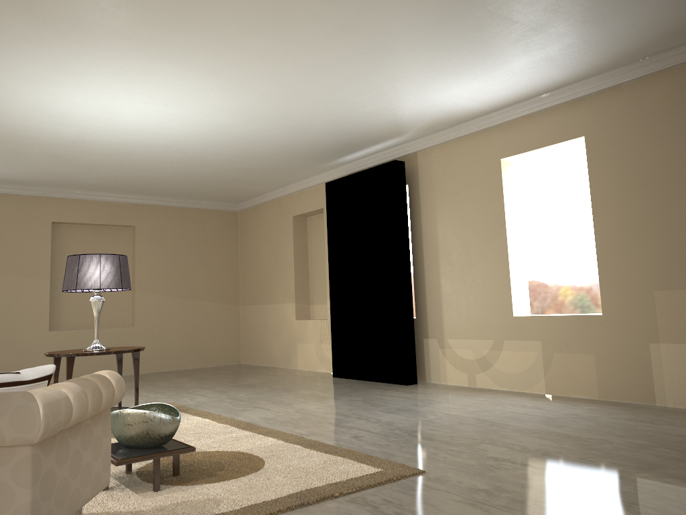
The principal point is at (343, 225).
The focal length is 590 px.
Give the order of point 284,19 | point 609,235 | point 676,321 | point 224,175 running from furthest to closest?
point 224,175, point 609,235, point 676,321, point 284,19

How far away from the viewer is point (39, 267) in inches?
283

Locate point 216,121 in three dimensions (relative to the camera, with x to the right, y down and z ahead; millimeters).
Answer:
(-1089, -897, 5089)

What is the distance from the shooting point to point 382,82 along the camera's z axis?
172 inches

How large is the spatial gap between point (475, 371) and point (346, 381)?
1.43 metres

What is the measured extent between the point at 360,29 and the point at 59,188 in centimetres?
538

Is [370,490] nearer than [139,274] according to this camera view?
Yes

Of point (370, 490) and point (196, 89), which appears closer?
point (370, 490)

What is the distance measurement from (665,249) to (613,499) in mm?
2317

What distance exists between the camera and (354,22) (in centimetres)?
344

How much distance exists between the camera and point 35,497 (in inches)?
59.4

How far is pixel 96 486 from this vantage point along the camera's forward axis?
1918 mm

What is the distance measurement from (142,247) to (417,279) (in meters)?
4.04

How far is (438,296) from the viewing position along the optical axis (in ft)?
18.4

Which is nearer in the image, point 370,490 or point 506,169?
point 370,490

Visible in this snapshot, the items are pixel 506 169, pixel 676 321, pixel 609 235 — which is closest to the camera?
pixel 676 321

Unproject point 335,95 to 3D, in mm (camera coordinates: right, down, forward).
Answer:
(-55, -1007, 4598)

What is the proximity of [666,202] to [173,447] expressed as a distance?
11.2ft

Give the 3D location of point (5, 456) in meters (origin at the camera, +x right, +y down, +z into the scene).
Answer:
(-0.85, 0.58, 1.50)

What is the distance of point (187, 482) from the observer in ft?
8.42

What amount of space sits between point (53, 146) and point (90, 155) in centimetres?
40

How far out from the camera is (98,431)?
6.40 ft

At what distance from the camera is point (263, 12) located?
328 cm
